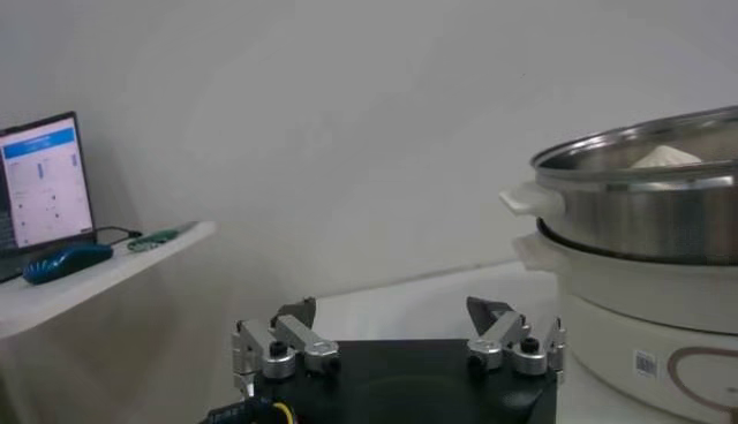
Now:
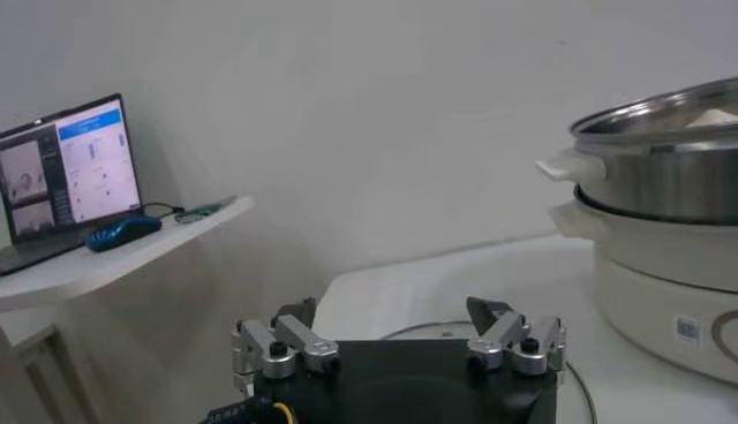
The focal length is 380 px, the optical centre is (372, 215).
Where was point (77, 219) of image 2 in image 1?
[21, 244]
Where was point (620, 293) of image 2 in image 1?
[583, 326]
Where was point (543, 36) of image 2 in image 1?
[507, 67]
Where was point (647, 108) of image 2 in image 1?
[603, 142]
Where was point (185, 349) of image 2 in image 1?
[139, 382]
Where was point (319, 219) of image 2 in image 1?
[286, 244]
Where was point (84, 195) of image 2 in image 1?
[30, 218]
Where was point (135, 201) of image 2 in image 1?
[87, 224]
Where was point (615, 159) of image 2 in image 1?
[573, 195]
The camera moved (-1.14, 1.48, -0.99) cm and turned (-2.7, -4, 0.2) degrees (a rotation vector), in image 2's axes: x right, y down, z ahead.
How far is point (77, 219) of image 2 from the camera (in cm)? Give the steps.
Same point in image 1: (21, 244)
Lens distortion: small
With the camera's turn undone = (21, 244) rotated by (2.7, 4, -0.2) degrees = (68, 226)
Parallax in x = 68 - 77 = -9 px, too small to triangulate
Depth: about 77.4 cm
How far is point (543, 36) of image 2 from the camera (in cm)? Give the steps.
Same point in image 1: (507, 67)
Lens distortion: small
With the camera's turn undone = (507, 67) rotated by (2.7, 4, -0.2) degrees = (540, 41)
Parallax in y = 41 - 36 = 5 px, too small to triangulate
Depth: about 61.5 cm
